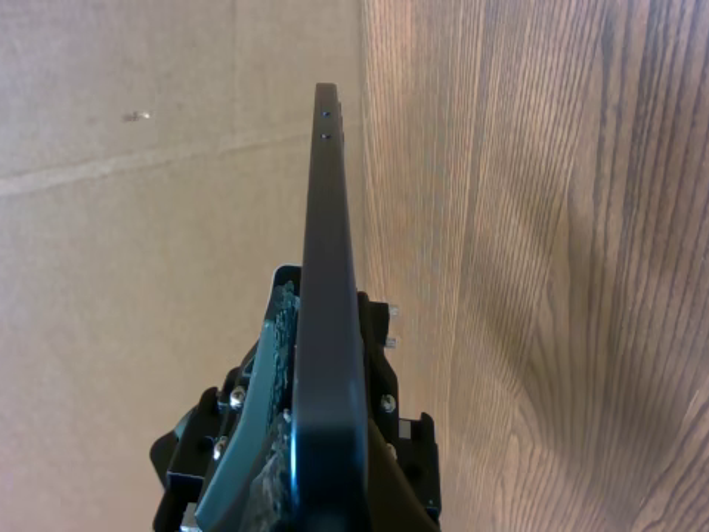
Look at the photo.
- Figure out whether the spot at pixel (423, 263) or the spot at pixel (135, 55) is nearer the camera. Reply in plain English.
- The spot at pixel (135, 55) is closer.
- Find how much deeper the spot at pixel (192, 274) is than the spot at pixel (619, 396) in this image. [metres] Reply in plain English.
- About 0.136 m further away.
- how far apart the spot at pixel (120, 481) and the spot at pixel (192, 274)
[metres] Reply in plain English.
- About 0.286 m, straight-line.
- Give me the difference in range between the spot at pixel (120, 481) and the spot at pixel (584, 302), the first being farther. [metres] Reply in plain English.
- Depth difference is 0.205 m.
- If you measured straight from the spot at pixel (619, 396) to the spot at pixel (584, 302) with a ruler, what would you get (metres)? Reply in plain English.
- I get 0.077 m.
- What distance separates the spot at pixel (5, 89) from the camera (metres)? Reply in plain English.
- It's roughly 0.347 m from the lens.
